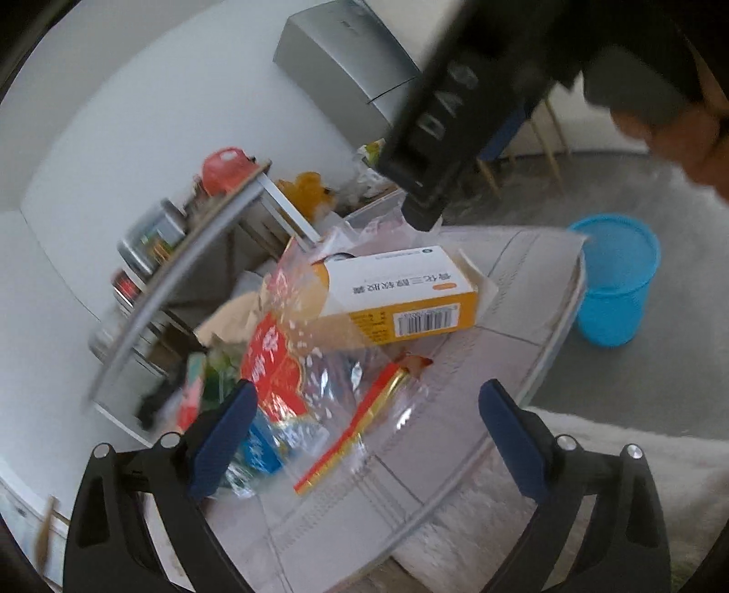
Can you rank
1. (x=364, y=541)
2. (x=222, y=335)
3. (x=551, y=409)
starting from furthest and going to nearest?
(x=551, y=409) > (x=222, y=335) > (x=364, y=541)

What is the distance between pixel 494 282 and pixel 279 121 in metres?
2.161

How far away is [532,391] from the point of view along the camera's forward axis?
11.3 centimetres

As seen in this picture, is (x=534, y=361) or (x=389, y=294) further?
(x=389, y=294)

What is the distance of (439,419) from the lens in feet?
0.433

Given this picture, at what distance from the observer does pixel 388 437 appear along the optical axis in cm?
14.4

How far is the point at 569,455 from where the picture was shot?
0.054m

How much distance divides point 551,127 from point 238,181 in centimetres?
143.1

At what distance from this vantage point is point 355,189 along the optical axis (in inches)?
58.88

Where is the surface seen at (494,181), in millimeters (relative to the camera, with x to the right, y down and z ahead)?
(594, -583, 1100)

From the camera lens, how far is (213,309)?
61.46 inches

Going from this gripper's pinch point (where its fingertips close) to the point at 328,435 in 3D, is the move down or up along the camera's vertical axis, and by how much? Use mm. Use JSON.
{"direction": "down", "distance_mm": 28}

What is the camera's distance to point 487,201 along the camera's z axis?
1.167 metres

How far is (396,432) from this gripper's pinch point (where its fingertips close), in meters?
0.040

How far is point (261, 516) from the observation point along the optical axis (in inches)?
5.91

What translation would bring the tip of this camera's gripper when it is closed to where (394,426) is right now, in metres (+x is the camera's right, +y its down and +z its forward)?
(0.017, 0.031, 0.016)

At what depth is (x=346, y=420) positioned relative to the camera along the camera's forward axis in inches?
4.77

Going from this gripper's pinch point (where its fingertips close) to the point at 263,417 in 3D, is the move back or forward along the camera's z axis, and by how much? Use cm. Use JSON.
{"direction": "forward", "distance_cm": 2.4}

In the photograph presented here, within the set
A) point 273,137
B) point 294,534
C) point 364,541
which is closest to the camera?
point 364,541

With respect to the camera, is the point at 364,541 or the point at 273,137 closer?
the point at 364,541

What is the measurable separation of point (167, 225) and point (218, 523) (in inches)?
34.16

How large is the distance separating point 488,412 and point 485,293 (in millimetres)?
94

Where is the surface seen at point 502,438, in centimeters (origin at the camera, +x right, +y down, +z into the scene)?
(4.8, 4.5, 8.2)

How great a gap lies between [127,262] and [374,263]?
0.923 m

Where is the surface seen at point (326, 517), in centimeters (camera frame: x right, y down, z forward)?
(-2.1, 11.7, 12.4)

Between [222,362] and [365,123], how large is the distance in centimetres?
185.9
